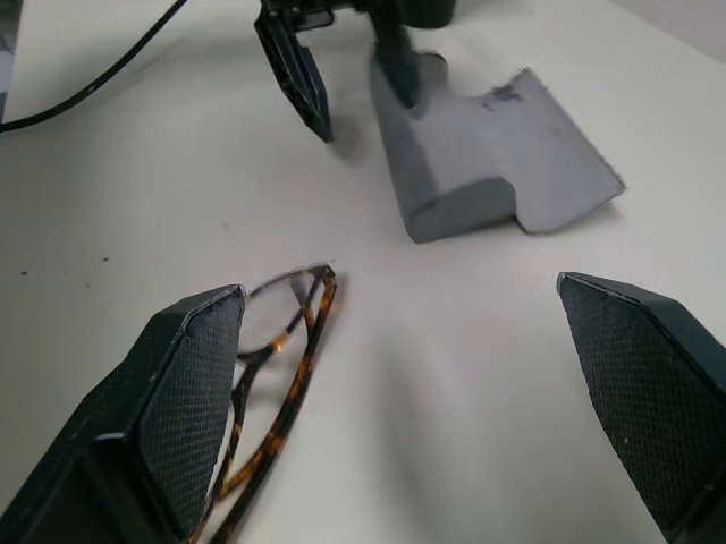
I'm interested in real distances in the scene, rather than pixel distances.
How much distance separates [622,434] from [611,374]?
10 mm

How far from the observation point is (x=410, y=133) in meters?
0.260

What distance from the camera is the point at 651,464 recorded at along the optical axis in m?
0.070

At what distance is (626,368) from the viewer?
7.7cm

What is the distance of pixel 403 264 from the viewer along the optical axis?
23.2 cm

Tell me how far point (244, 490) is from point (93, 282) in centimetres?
12.8

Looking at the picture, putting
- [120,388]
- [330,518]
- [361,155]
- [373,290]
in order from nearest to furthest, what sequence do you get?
[120,388], [330,518], [373,290], [361,155]

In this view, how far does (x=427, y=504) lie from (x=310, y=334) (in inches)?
3.21

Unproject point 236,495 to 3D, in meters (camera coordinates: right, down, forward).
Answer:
(-0.043, 0.079, 0.157)

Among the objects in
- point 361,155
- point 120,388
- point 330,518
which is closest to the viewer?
point 120,388

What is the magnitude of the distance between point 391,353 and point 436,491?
0.058 m

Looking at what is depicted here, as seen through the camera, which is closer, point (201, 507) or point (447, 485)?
point (201, 507)

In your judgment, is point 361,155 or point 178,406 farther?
point 361,155

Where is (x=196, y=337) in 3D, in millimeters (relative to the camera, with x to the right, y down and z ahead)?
(-27, 11, 74)

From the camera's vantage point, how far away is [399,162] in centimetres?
26.0

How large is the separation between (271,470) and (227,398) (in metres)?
0.090

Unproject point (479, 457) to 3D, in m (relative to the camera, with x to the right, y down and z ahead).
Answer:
(0.045, 0.070, 0.166)

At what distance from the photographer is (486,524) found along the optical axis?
0.496 ft

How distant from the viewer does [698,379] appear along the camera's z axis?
0.061 meters

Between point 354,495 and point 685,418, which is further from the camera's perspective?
point 354,495

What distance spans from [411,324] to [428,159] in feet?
0.304

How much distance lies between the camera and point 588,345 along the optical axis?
0.294 feet

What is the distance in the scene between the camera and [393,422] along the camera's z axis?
6.94 inches
